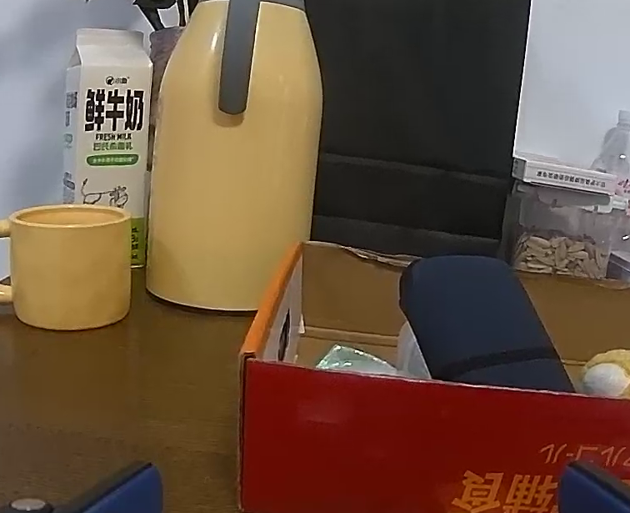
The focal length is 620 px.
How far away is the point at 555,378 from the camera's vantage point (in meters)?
0.270

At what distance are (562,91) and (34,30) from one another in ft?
2.144

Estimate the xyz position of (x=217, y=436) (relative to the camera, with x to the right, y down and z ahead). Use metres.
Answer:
(-0.050, 0.089, 0.300)

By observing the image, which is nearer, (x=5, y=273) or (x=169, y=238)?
(x=169, y=238)

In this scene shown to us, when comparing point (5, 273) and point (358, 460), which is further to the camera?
point (5, 273)

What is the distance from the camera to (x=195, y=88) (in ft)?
1.494

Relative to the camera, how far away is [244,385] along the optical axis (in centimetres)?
22.2

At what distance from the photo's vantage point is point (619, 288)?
0.427 meters

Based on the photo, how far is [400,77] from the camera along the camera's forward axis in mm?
589

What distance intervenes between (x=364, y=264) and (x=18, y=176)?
53.1 centimetres

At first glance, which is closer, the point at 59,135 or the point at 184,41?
the point at 184,41

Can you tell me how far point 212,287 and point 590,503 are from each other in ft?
1.281

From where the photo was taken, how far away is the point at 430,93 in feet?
1.922

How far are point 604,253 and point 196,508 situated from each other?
497 millimetres

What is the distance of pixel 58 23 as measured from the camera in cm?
69.8

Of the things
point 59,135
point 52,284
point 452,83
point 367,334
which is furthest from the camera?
point 59,135

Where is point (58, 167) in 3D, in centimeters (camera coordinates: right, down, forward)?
(-32.4, -11.6, 73.6)

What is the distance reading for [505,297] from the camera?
0.303m

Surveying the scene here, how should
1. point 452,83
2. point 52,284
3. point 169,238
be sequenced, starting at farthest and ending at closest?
point 452,83 → point 169,238 → point 52,284

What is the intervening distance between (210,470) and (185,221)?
244 millimetres

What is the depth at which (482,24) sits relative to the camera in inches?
22.21

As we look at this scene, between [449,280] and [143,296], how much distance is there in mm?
295

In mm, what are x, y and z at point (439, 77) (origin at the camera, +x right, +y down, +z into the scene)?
(119, -176, 582)
